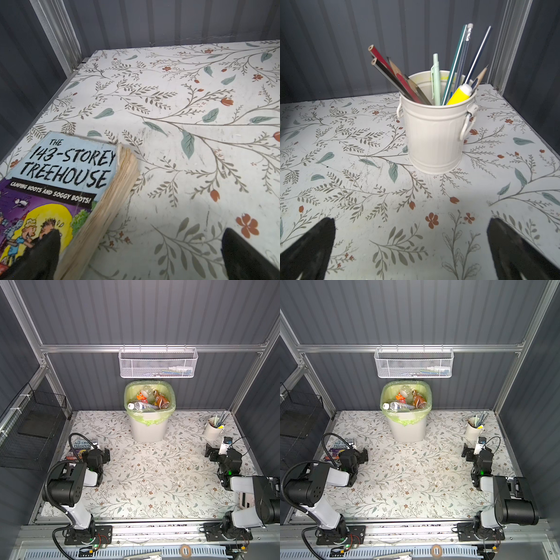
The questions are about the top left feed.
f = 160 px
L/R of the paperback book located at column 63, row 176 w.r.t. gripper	left
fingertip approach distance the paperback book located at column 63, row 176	7 centimeters
